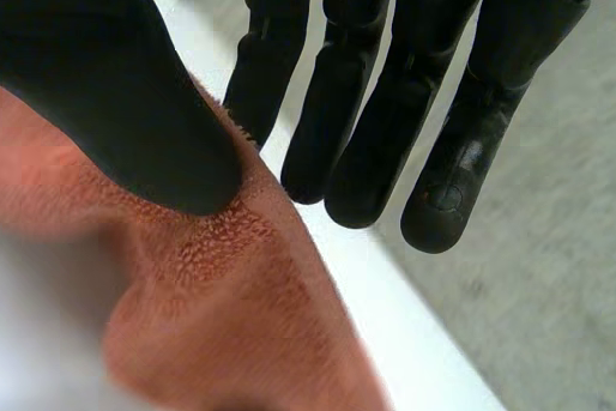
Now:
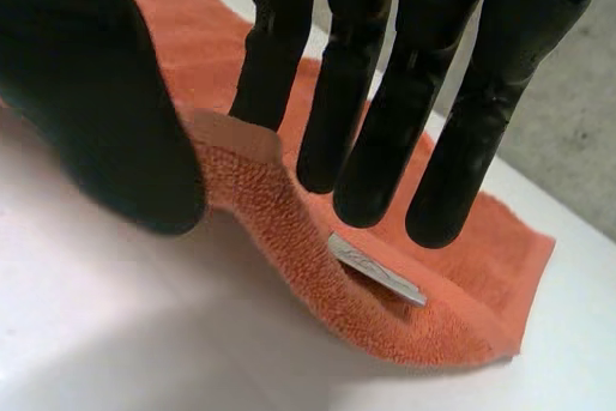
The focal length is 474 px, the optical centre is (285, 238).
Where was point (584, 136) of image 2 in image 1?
[479, 288]
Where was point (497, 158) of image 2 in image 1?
[409, 285]
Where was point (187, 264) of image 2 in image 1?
[96, 384]
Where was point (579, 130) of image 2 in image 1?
[476, 281]
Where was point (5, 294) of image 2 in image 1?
out of view
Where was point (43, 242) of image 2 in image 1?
out of view
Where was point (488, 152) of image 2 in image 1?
on the gripper
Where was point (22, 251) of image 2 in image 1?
out of view
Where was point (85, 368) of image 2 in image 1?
out of view
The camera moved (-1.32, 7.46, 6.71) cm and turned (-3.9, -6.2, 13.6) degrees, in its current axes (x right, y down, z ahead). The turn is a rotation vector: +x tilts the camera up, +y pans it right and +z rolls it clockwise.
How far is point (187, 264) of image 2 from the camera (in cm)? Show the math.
Same point in image 1: (96, 384)
Lens distortion: small
With the camera's turn undone = (96, 384) rotated by (3.9, 6.2, -13.6) degrees = (189, 378)
Disparity in y = 378 - 264 = 114 px
Pixels from centre = 378 - 238 = 140 px
Depth = (focal length * move down - pixels from centre * move ahead) / disparity = (474 * 7.46 - 140 * 6.71) / 114 = (3536.04 - 939.4) / 114 = 2596.64 / 114 = 22.8 cm
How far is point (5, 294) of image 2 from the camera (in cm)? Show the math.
Same point in image 1: out of view, so can't triangulate
Depth by eye ~ 17.3 cm
